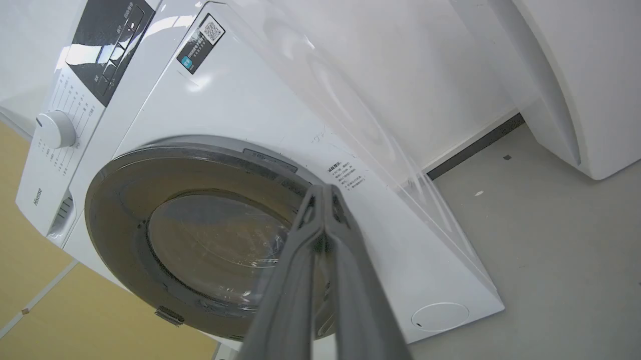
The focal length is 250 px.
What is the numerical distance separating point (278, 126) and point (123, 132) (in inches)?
9.49

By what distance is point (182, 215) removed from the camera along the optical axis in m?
0.44

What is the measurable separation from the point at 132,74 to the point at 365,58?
0.60 metres

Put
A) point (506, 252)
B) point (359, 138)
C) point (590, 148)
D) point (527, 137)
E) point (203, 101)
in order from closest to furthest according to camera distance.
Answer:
point (203, 101), point (359, 138), point (590, 148), point (506, 252), point (527, 137)

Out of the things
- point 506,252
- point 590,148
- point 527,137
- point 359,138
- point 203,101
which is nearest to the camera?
point 203,101

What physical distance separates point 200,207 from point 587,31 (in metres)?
0.68

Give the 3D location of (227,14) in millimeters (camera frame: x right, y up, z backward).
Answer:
(-102, 181, -268)

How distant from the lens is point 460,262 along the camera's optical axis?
41.4cm

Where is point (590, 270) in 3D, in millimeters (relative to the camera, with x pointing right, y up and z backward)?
(508, -175, -430)

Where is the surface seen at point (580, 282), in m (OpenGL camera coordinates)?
(0.487, -0.197, -0.430)

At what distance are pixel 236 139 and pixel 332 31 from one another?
0.54 metres

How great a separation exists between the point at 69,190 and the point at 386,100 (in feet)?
2.62

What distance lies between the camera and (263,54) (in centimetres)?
27.9

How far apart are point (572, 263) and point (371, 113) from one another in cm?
60.3

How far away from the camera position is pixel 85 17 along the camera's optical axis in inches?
11.33

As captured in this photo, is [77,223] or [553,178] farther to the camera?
[553,178]

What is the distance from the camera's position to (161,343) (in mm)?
976

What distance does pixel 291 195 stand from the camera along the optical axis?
31.6 centimetres

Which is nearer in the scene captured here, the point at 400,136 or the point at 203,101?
the point at 203,101

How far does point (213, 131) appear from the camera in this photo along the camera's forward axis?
0.33 meters

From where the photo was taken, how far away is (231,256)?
50.7cm

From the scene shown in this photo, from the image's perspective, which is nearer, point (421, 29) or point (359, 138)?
point (359, 138)

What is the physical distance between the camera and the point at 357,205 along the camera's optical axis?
36.1cm
